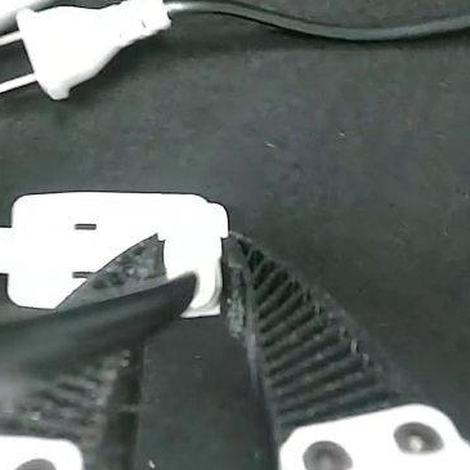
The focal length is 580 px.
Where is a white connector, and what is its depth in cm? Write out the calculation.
Pixel: (70, 43)
Edges: (69, 7), (79, 82)
Span in the image = √((79 − 69)² + (82 − 7)²) = 76 px
Real span ≈ 2.0 cm
Depth = focal length × real span / span in the image = 580 × 2.0 / 76 = 15.3 cm
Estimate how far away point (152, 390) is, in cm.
15.9
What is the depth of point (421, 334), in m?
0.171
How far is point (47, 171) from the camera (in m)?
0.162
